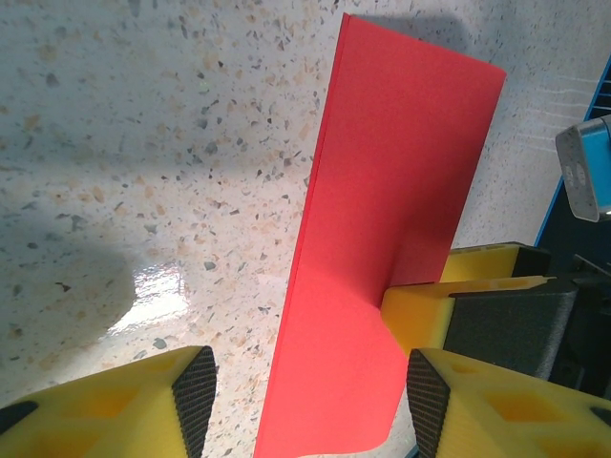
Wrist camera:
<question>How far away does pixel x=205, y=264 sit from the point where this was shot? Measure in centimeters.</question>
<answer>Somewhere near 11.0 cm.</answer>
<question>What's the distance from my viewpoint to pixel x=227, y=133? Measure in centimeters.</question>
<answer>It's roughly 10.0 cm from the lens.</answer>
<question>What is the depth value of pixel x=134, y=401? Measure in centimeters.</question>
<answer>Looks like 6.4 cm.</answer>
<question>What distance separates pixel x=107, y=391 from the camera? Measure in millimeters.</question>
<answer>Pixel x=107, y=391 sits about 69 mm away.</answer>
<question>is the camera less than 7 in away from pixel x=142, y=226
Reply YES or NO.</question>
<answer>YES</answer>
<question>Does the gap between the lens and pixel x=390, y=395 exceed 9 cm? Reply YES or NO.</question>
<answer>YES</answer>
